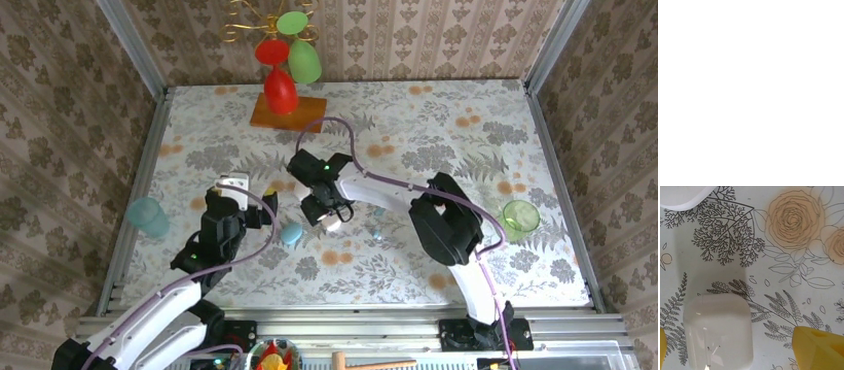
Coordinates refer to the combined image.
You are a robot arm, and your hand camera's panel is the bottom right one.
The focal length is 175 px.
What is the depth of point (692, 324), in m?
0.106
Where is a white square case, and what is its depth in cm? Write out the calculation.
Location: (718, 334)
Endpoints: (685, 337), (752, 333)
Span in pixels = √((752 - 685)² + (337 - 333)²) = 67 px
Actual span ≈ 4.3 cm
Depth = focal length × actual span / span in pixels = 175 × 4.3 / 67 = 11.2 cm
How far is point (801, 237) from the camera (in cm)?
12.0
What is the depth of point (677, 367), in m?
0.133
